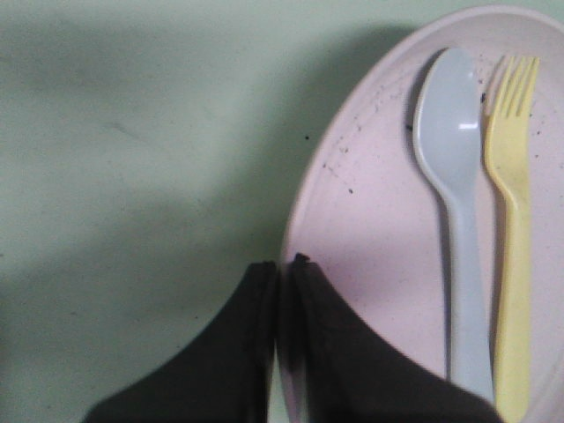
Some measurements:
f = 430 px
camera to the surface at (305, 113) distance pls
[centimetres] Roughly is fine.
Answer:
about 18 cm
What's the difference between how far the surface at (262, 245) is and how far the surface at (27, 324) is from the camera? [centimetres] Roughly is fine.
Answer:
about 4 cm
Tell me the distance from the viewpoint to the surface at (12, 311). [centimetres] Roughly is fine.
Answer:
about 13 cm
